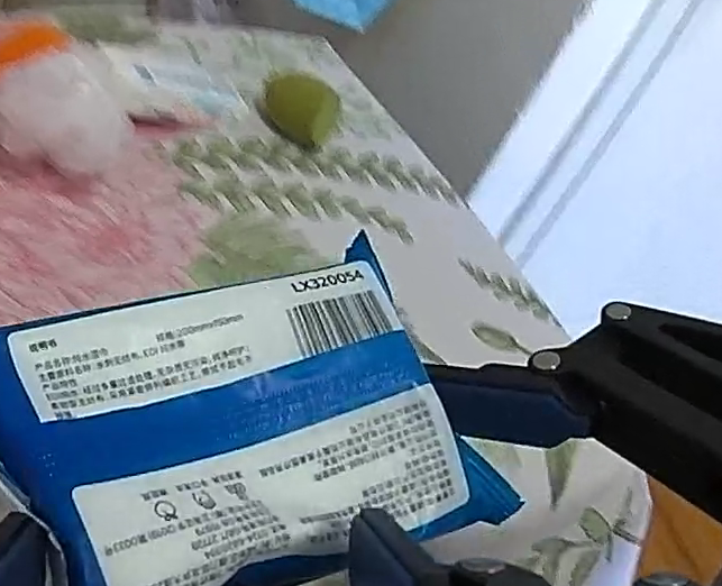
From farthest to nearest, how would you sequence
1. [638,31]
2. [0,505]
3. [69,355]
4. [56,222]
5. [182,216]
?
[638,31]
[182,216]
[56,222]
[0,505]
[69,355]

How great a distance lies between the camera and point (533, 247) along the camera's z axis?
41.88 inches

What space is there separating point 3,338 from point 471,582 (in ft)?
0.358

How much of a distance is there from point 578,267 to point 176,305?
3.365 feet

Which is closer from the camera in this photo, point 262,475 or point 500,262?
point 262,475

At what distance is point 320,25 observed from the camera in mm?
1119

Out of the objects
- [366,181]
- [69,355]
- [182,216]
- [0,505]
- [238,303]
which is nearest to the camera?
[69,355]

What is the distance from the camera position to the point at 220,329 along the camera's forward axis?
0.185 m

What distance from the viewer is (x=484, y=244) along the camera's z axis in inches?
20.55

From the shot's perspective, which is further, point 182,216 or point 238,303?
point 182,216

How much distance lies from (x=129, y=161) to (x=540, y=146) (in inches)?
23.56

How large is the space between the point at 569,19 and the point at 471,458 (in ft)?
2.300

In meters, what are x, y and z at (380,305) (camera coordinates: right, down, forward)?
(0.005, 0.003, 0.210)

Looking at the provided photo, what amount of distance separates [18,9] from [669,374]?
119.7 centimetres

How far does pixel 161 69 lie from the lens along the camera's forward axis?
0.443 metres

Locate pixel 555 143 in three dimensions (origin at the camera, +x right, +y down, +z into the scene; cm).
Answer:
(22.3, -16.8, 92.5)

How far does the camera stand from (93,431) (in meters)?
0.162

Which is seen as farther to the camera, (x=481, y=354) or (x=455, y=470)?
(x=481, y=354)

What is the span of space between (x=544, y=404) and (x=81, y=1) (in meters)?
1.207

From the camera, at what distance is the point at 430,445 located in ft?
0.646

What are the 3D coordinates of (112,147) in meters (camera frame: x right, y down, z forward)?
(-0.116, -0.070, 0.382)

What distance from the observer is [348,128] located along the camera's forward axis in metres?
0.547

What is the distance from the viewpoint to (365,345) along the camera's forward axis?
7.92 inches
